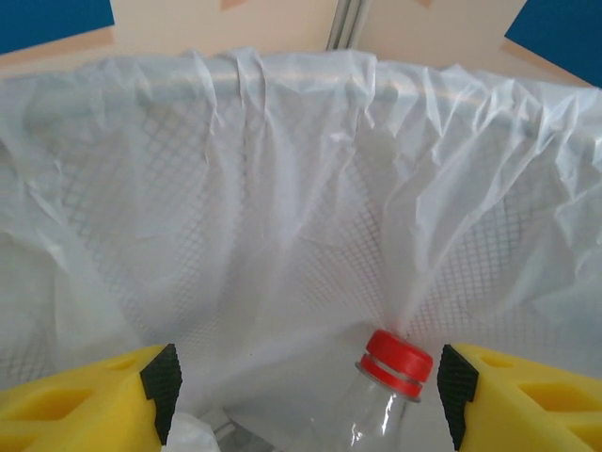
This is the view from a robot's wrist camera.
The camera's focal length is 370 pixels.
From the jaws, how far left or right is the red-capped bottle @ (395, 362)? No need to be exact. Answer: Roughly 4 cm to the right.
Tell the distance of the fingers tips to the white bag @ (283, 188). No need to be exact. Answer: It measures 5 cm.
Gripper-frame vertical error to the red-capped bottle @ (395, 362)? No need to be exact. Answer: Go 5 cm down.
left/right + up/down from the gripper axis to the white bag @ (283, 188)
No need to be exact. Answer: Go 1 cm to the left and 4 cm up.
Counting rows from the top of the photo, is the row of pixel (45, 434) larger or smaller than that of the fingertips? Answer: The row number is larger for pixel (45, 434).
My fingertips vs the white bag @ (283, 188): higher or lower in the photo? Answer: In the photo, the fingertips appear lower than the white bag @ (283, 188).
